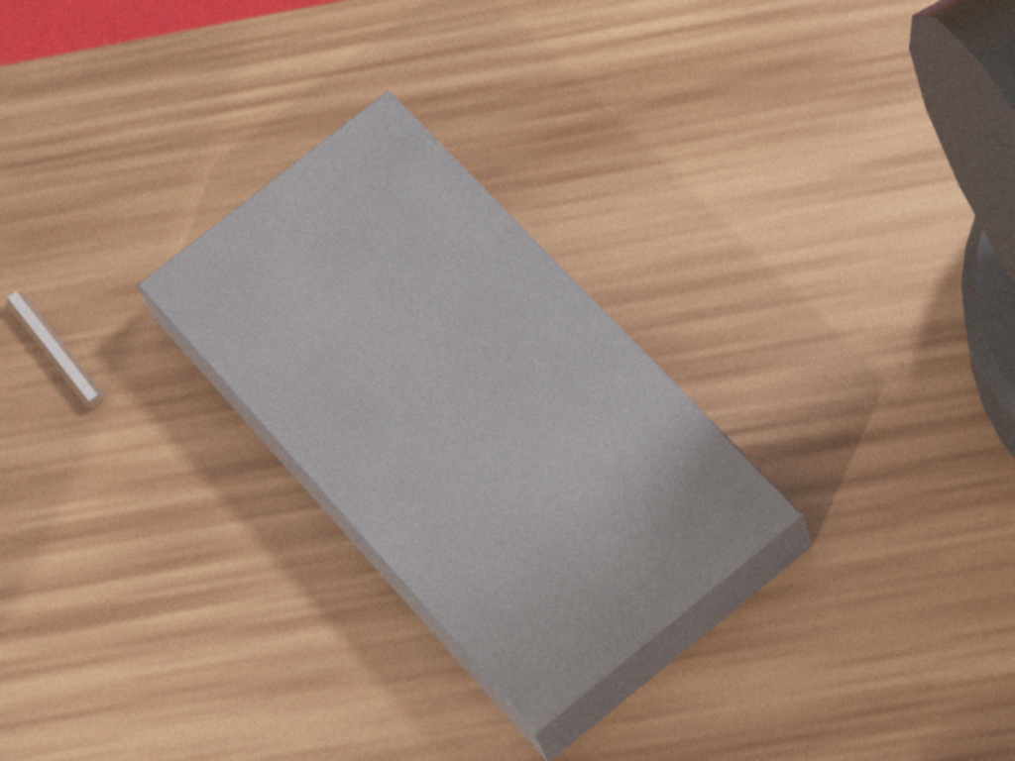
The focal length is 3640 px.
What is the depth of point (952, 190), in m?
1.014
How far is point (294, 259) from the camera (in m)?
1.016
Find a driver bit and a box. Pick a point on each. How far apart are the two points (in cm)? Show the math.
Driver bit: at (55, 350), depth ≈ 103.7 cm
Box: at (475, 423), depth ≈ 98.2 cm
Difference across the image ≈ 12.2 cm
Depth difference = 103.7 − 98.2 = 5.5 cm
Straight-line distance = √(difference across the image² + depth difference²) = √(12.2² + 5.5²) = 13.4 cm
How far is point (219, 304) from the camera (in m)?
1.014
